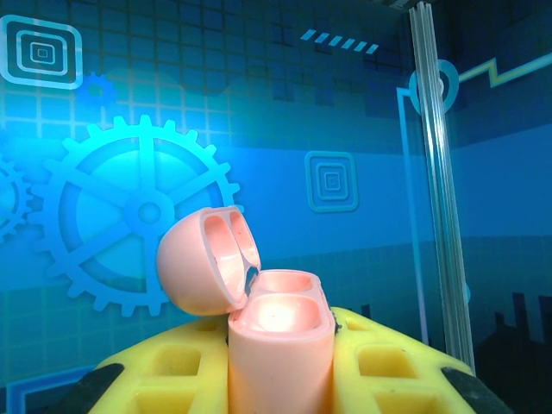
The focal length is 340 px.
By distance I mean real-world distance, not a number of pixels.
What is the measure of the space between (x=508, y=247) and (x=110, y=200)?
69.9 centimetres

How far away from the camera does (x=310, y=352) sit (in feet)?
0.204

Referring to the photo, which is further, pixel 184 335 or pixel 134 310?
pixel 134 310

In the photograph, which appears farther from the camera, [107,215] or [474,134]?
[474,134]

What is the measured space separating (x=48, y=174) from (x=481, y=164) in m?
0.751

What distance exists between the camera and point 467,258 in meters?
0.707

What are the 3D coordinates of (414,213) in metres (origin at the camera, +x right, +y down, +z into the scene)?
(0.298, 0.015, 0.721)

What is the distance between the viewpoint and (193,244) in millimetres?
72

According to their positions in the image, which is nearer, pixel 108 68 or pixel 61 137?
pixel 61 137

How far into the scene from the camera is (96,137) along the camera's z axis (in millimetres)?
463

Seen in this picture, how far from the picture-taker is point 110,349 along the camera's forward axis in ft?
1.452

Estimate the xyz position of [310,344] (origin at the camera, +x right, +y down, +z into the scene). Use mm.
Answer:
(6, 26, 62)

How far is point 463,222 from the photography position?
71.1 centimetres

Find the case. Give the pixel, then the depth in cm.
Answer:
(280, 345), 6.0 cm

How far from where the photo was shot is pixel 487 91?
25.71 inches

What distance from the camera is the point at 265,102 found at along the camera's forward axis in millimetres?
590

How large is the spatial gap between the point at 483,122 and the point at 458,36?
0.648 ft

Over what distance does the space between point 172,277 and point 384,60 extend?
2.554ft
